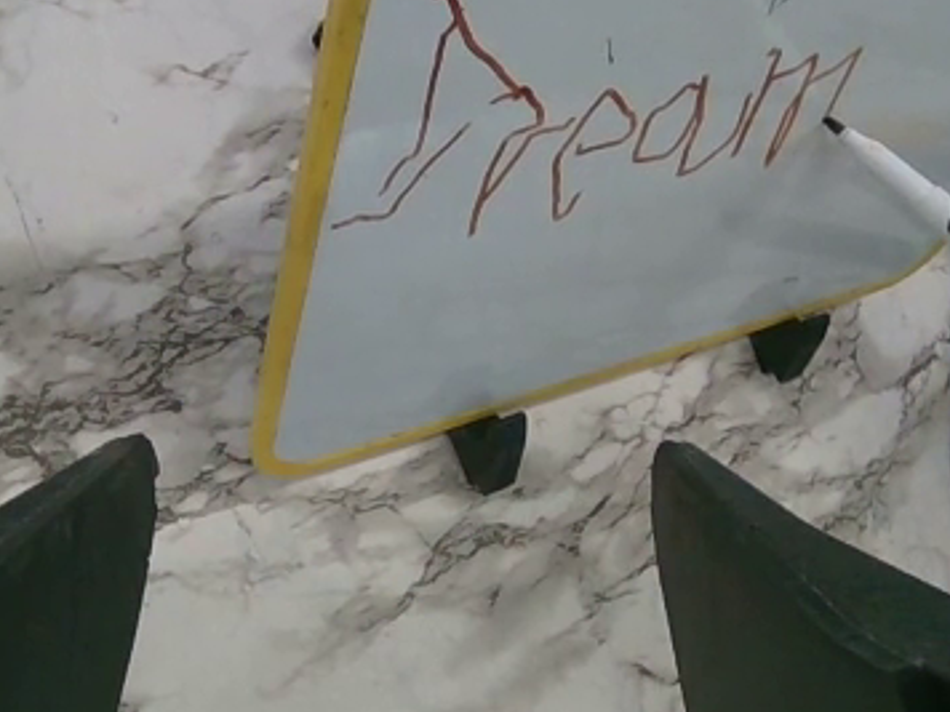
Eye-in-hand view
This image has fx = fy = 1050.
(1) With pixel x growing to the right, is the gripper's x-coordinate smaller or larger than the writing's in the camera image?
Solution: Smaller
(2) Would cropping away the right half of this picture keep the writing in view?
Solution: No
